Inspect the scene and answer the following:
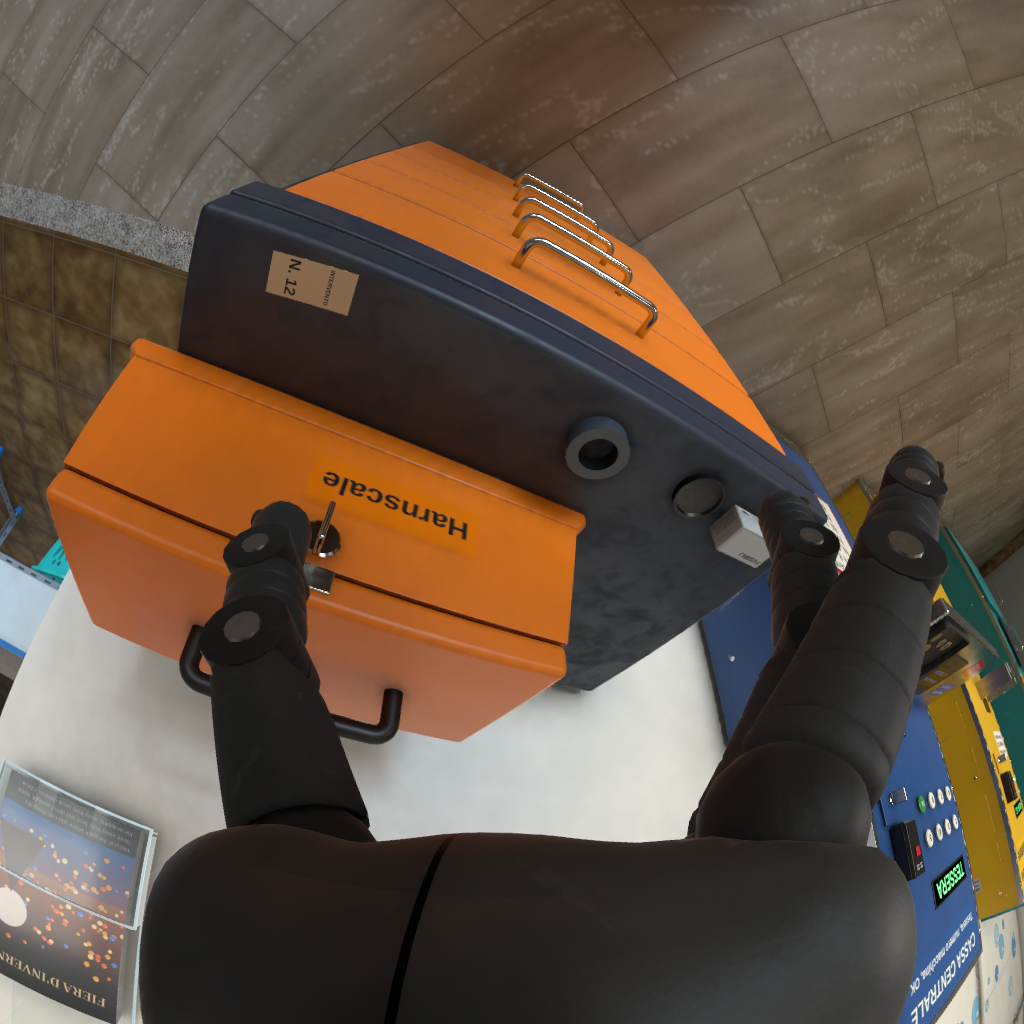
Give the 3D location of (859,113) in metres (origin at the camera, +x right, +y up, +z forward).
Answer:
(0.855, 0.980, 0.700)

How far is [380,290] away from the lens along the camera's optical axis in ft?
0.914

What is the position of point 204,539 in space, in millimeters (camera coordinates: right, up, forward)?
(-166, -15, 229)

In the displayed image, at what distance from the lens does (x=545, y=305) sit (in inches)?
14.27

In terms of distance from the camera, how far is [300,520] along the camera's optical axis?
13.4cm

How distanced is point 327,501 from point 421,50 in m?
1.064

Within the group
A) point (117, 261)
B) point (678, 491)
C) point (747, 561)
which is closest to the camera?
point (678, 491)

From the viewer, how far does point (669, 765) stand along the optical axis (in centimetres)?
69.6

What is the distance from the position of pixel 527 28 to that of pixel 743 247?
738 millimetres

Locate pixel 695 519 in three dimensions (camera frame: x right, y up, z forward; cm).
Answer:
(16.7, -0.7, 42.5)

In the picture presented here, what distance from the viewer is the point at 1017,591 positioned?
1743mm

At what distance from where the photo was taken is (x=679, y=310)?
27.88 inches

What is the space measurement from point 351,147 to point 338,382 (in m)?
0.943

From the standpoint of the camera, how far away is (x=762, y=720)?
0.047 meters

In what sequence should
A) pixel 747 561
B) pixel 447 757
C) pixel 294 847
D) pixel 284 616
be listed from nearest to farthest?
pixel 294 847
pixel 284 616
pixel 747 561
pixel 447 757

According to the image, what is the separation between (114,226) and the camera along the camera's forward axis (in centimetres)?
89.2

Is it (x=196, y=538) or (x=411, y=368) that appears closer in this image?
(x=196, y=538)

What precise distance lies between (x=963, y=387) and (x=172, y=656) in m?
2.212

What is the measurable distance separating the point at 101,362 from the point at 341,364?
5.249 ft

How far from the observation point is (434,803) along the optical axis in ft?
1.634

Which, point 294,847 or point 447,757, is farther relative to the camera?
point 447,757

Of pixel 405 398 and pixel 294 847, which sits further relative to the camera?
pixel 405 398

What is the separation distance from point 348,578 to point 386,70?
1.112 meters
